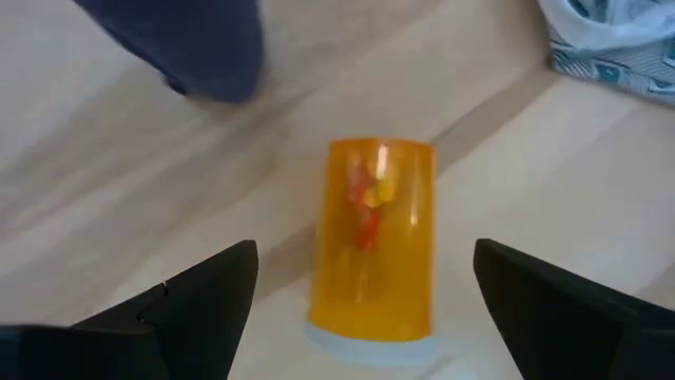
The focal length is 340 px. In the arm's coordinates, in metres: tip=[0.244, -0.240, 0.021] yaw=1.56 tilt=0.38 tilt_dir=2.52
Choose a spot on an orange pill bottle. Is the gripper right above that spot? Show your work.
Orange pill bottle: pixel (372, 239)
Where the gripper would land: (355, 242)
Gap right in the picture ≈ 0.006 m
Gap up in the picture ≈ 0.001 m
Picture right, in the arm's axes = (cos(yaw), sin(yaw)) = (cos(1.56), sin(1.56)) = (0.011, 1.000)
Picture up, in the arm's axes = (-sin(yaw), cos(yaw)) = (-1.000, 0.011)
Move = gap right · picture right + gap up · picture up = 0.006 · (0.011, 1.000) + 0.001 · (-1.000, 0.011) = (-0.001, 0.006) m
New position = tip + move = (0.244, -0.240) + (-0.001, 0.006) = (0.243, -0.234) m
Distance to move = √((-0.001)² + 0.006²) = 0.006 m
Lined up (within 0.02 m)? 0.006 < 0.02, so yes
